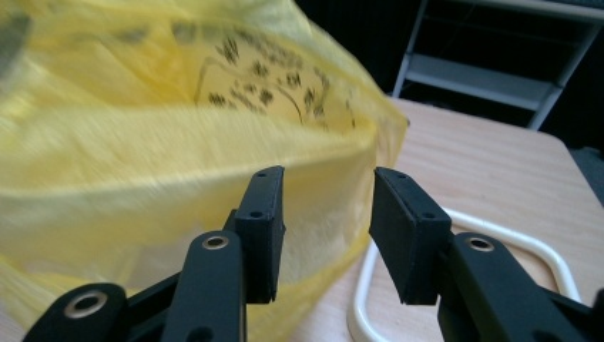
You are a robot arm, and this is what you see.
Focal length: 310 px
Q: When you look at this picture and think about how far things are from the camera, which would you say is nearer, the spot at 365,325 or the spot at 351,40?
A: spot at 365,325
Q: Let me know the depth of the spot at 408,195. Give it in cm.
A: 8.4
Q: The spot at 519,157 is it farther from camera than the spot at 362,47? Reply YES or NO.
A: NO.
Q: What distance is the spot at 536,185 from the camera at, in cm?
A: 37.1
Q: Work out how far the spot at 517,141 is from the camera's viewpoint. Give it in cm.
A: 45.6
Q: The spot at 408,195 is how far from the spot at 536,185, in cm?
A: 38.4
Q: how far is it the spot at 351,40 to the spot at 365,325
Give it in cm.
A: 206.4
